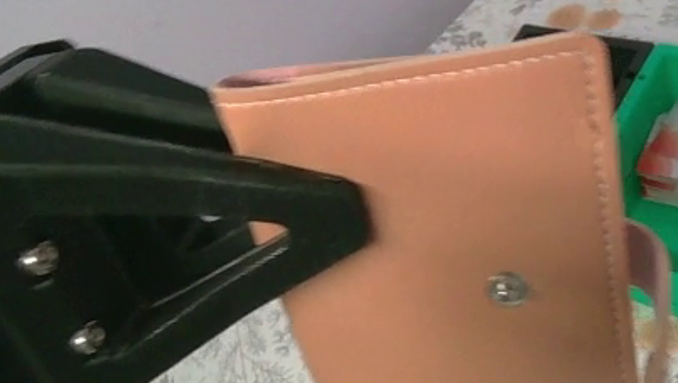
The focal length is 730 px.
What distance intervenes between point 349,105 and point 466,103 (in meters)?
0.022

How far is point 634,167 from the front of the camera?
0.498 metres

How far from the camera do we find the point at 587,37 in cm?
12.2

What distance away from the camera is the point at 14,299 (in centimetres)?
15.6

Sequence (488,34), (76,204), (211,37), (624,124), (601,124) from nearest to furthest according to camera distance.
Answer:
(601,124) < (76,204) < (624,124) < (211,37) < (488,34)

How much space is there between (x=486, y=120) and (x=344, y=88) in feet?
0.089

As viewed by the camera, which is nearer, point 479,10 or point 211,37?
point 211,37

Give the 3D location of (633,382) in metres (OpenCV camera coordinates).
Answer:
(0.065, 0.043, 0.153)

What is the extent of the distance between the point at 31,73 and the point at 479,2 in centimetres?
65.9

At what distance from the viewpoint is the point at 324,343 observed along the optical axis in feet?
0.557

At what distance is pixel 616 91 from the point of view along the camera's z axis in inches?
19.40

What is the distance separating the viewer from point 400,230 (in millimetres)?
149

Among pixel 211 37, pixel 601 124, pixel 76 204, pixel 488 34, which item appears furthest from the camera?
pixel 488 34

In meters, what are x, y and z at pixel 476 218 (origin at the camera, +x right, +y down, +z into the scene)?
(0.028, 0.005, 0.143)

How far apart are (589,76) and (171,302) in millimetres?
103

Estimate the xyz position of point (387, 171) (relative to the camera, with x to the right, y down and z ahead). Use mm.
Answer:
(10, -4, 144)

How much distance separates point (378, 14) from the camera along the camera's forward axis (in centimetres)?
76.5

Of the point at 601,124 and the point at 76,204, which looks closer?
the point at 601,124

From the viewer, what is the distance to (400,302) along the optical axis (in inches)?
6.20

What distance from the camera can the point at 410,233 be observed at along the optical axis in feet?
0.488

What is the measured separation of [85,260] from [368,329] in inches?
2.40

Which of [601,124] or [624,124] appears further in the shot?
[624,124]
